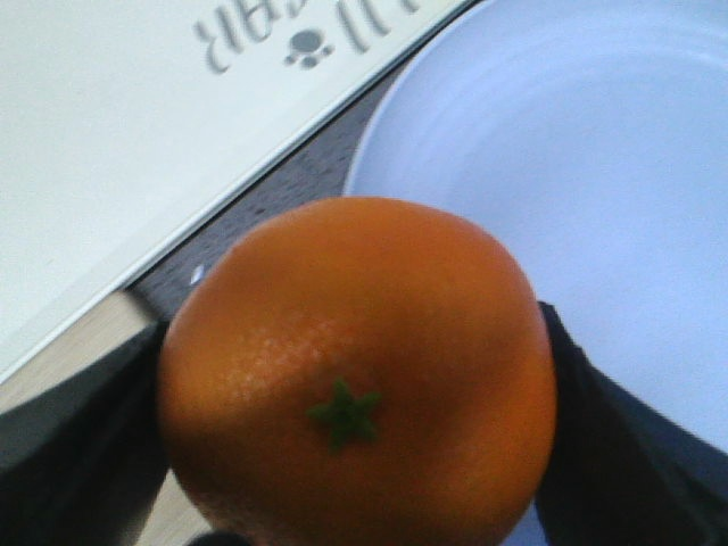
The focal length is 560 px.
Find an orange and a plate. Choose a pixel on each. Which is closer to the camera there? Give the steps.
Orange: pixel (357, 389), depth ≈ 7.7 cm
Plate: pixel (560, 124), depth ≈ 22.9 cm
Compare the depths: 7.7 < 22.9
Closer to the camera: orange
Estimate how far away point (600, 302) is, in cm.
20.7
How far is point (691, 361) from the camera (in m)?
0.199
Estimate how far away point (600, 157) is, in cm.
22.4
